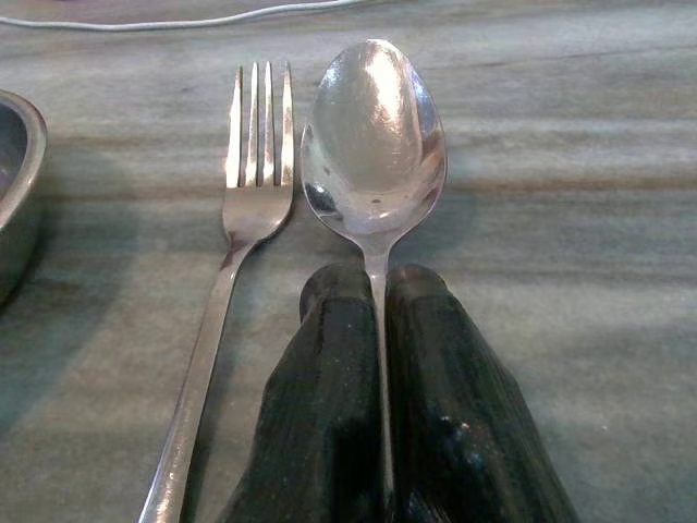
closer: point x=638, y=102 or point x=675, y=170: point x=675, y=170
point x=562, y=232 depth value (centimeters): 11
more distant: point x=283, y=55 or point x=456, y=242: point x=283, y=55
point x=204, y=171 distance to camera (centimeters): 15
